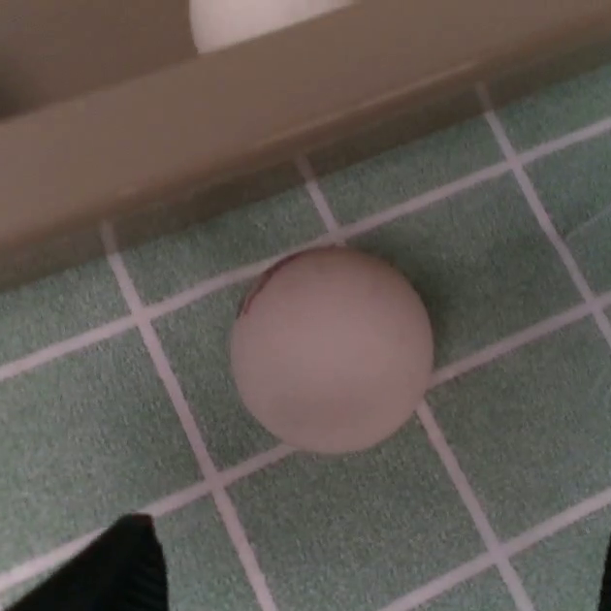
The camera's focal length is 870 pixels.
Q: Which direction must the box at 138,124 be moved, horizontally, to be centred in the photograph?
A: right
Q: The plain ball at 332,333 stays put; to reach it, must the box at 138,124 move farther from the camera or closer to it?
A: farther
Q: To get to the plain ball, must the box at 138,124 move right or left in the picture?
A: right
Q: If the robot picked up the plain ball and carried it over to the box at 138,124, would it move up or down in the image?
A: up
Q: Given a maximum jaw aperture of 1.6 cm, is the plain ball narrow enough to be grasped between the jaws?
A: No.
